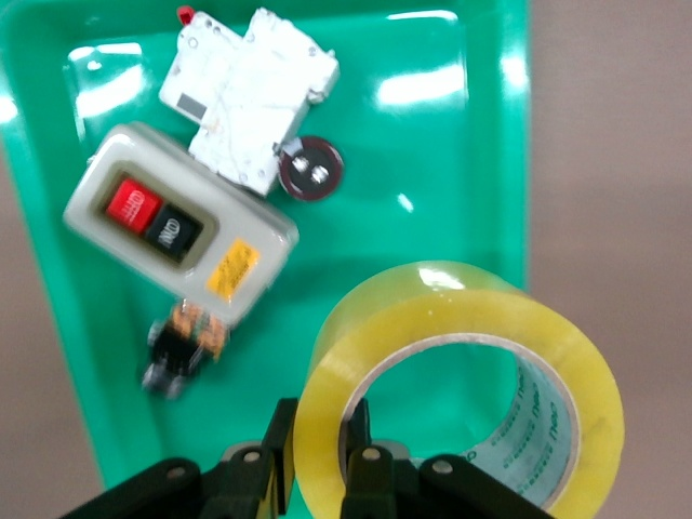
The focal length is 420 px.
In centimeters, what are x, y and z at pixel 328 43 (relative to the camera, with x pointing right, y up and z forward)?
(-1.1, 11.8, 22.3)

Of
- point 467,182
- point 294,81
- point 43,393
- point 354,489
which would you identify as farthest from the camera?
point 43,393

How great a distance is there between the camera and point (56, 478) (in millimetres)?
298

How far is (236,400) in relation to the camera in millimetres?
282

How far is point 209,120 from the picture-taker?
200mm

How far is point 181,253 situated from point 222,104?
2.90 inches

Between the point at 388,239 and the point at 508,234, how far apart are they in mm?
68

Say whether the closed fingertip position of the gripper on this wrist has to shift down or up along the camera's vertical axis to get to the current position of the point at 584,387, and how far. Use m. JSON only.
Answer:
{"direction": "up", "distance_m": 0.025}

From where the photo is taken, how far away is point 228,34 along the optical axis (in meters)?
0.191

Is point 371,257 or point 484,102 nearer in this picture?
point 484,102

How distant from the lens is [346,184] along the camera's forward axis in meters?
0.244

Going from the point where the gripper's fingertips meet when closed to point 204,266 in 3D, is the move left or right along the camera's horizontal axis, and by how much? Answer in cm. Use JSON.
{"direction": "left", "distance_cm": 6.0}

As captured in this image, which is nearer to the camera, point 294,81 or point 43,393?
point 294,81

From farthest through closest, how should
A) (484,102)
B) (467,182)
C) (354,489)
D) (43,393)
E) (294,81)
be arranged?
(43,393) → (467,182) → (484,102) → (294,81) → (354,489)

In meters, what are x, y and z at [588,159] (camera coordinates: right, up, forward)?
(0.140, 0.061, 0.244)

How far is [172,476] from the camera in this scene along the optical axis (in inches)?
4.21

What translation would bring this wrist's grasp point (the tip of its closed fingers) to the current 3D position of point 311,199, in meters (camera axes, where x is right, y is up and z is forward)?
(-0.007, 0.093, 0.032)

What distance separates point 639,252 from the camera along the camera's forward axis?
0.260 m

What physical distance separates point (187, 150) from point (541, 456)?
208 mm

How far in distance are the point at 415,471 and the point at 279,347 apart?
0.168 meters

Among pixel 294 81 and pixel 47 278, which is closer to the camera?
pixel 294 81

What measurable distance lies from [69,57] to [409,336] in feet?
0.764

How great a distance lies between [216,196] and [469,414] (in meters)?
0.216

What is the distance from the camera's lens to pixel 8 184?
242 millimetres

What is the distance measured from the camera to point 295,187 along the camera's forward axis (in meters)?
0.195

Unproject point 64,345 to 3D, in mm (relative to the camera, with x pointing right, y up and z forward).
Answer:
(-162, -46, 236)

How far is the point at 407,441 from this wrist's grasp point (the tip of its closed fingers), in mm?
153
